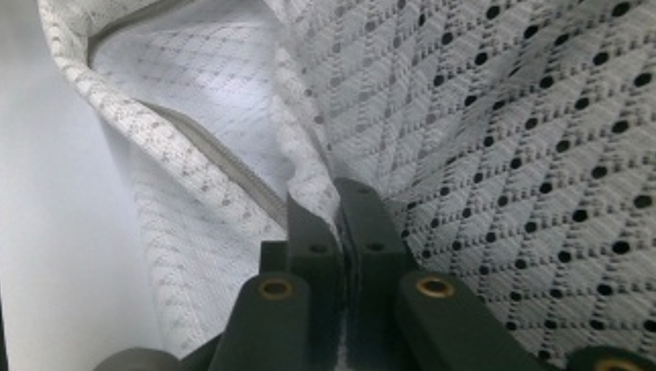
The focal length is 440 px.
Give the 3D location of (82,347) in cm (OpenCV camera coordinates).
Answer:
(-8.3, 5.5, 14.1)

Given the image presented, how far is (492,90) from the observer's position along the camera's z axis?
0.106 metres

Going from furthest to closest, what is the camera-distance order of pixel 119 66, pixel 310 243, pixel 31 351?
pixel 119 66 → pixel 31 351 → pixel 310 243

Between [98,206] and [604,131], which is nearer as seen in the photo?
[604,131]

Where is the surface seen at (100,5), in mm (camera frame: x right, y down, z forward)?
(-100, -80, 187)

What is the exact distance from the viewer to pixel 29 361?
0.142 metres

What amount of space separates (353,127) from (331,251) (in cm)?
4.2

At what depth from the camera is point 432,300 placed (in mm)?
68

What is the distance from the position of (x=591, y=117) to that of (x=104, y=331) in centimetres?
14.9

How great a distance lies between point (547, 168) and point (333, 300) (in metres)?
0.046

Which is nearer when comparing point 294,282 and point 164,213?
point 294,282

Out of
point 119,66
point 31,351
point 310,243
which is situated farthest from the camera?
point 119,66

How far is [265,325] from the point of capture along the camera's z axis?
61 mm

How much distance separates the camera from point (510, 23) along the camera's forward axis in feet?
0.325

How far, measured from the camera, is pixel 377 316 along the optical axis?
0.079m

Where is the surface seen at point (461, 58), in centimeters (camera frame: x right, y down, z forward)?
(3.1, -3.0, 10.7)

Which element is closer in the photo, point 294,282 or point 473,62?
point 294,282

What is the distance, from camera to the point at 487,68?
0.105m

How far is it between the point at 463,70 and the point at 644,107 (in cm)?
4.0

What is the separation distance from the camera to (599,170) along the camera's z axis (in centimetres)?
8.0

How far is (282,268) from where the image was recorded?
0.281ft

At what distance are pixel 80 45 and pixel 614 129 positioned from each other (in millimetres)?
195

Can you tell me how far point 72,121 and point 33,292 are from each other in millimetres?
74
